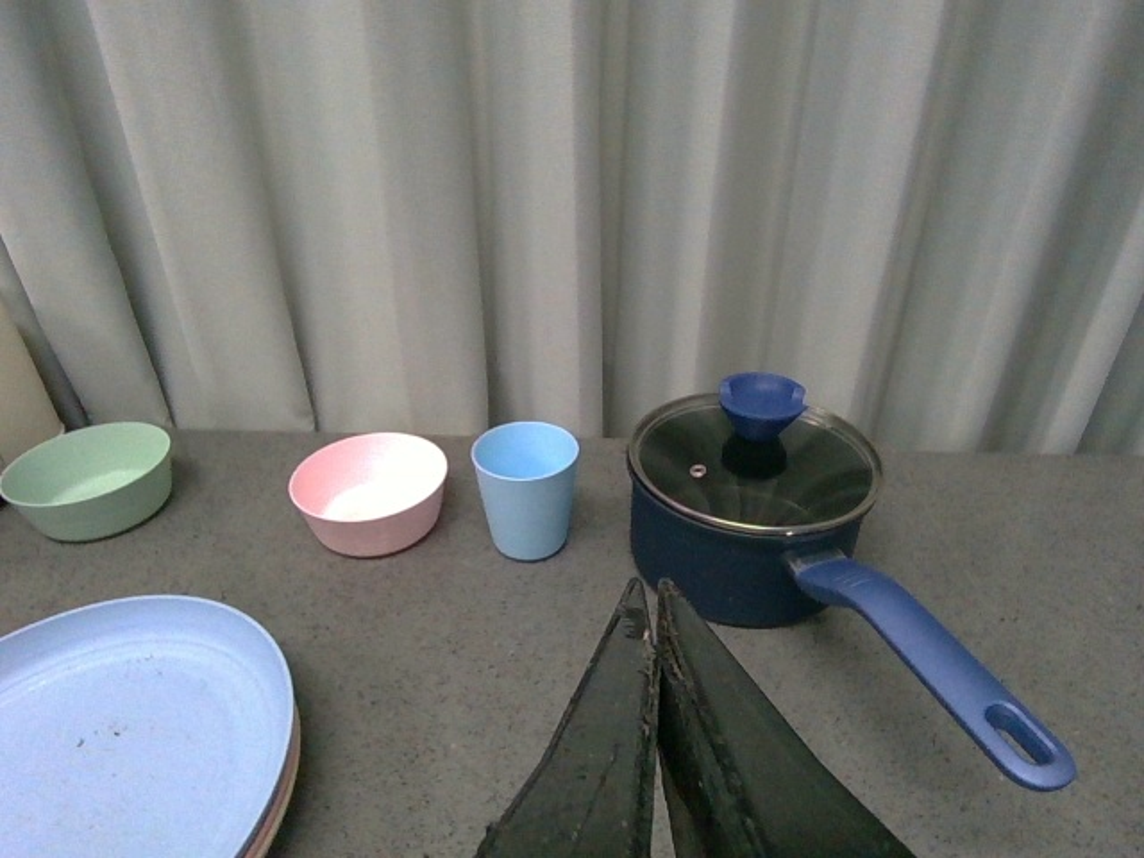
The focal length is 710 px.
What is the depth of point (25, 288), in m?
0.604
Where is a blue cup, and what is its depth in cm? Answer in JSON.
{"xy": [522, 460], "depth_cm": 55.8}
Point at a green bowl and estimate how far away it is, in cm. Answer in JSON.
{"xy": [117, 496], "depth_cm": 54.7}
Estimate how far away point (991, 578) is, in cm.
52.6
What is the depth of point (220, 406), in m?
0.685
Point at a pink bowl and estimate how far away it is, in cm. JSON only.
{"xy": [367, 492], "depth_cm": 60.0}
